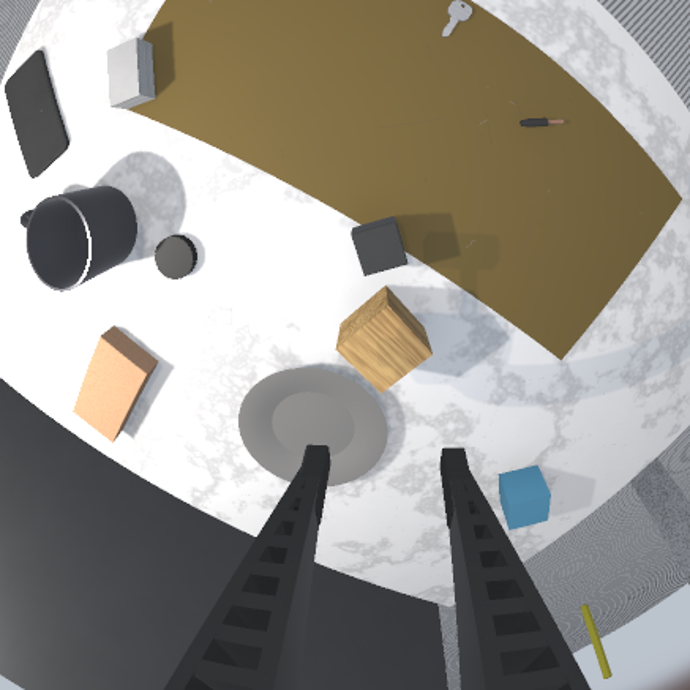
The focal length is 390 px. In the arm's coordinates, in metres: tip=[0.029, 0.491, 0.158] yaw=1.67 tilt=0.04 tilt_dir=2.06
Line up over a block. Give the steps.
Block: at (379, 245)
Spot straight below the gripper: (376, 258)
Error right in the picture ≈ 0.003 m
Error up in the picture ≈ 0.011 m
Picture right, in the arm's axes = (cos(yaw), sin(yaw)) = (cos(1.67), sin(1.67)) = (-0.099, 0.995)
Picture up, in the arm's axes = (-sin(yaw), cos(yaw)) = (-0.995, -0.099)
Move = error right × picture right + error up × picture up = 0.003 × (-0.099, 0.995) + 0.011 × (-0.995, -0.099) = (-0.011, 0.002) m
New position = tip + move = (0.029, 0.491) + (-0.011, 0.002) = (0.018, 0.493) m
Length of the move = √((-0.011)² + 0.002²) = 0.011 m
Lined up to begin with (within 0.02 m)? 0.011 < 0.02, so yes
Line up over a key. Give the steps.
Key: at (457, 15)
Spot straight below the gripper: (376, 258)
Error right in the picture ≈ 0.069 m
Error up in the picture ≈ 0.230 m
Picture right, in the arm's axes = (cos(yaw), sin(yaw)) = (cos(1.67), sin(1.67)) = (-0.099, 0.995)
Picture up, in the arm's axes = (-sin(yaw), cos(yaw)) = (-0.995, -0.099)
Move = error right × picture right + error up × picture up = 0.069 × (-0.099, 0.995) + 0.230 × (-0.995, -0.099) = (-0.236, 0.046) m
New position = tip + move = (0.029, 0.491) + (-0.236, 0.046) = (-0.207, 0.537) m
Length of the move = √((-0.236)² + 0.046²) = 0.240 m
Lined up to begin with (within 0.02 m)? 0.240 ≥ 0.02, so no
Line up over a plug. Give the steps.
Plug: at (539, 122)
Spot straight below the gripper: (376, 258)
Error right in the picture ≈ 0.146 m
Error up in the picture ≈ 0.132 m
Picture right, in the arm's axes = (cos(yaw), sin(yaw)) = (cos(1.67), sin(1.67)) = (-0.099, 0.995)
Picture up, in the arm's axes = (-sin(yaw), cos(yaw)) = (-0.995, -0.099)
Move = error right × picture right + error up × picture up = 0.146 × (-0.099, 0.995) + 0.132 × (-0.995, -0.099) = (-0.146, 0.132) m
New position = tip + move = (0.029, 0.491) + (-0.146, 0.132) = (-0.117, 0.623) m
Length of the move = √((-0.146)² + 0.132²) = 0.197 m
Lined up to begin with (within 0.02 m)? 0.197 ≥ 0.02, so no
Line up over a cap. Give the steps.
Cap: at (176, 256)
Spot straight below the gripper: (376, 258)
Error right in the picture ≈ -0.195 m
Error up in the picture ≈ 0.006 m
Picture right, in the arm's axes = (cos(yaw), sin(yaw)) = (cos(1.67), sin(1.67)) = (-0.099, 0.995)
Picture up, in the arm's axes = (-sin(yaw), cos(yaw)) = (-0.995, -0.099)
Move = error right × picture right + error up × picture up = -0.195 × (-0.099, 0.995) + 0.006 × (-0.995, -0.099) = (0.013, -0.195) m
New position = tip + move = (0.029, 0.491) + (0.013, -0.195) = (0.042, 0.296) m
Length of the move = √(0.013² + (-0.195)²) = 0.195 m
Lined up to begin with (within 0.02 m)? 0.195 ≥ 0.02, so no
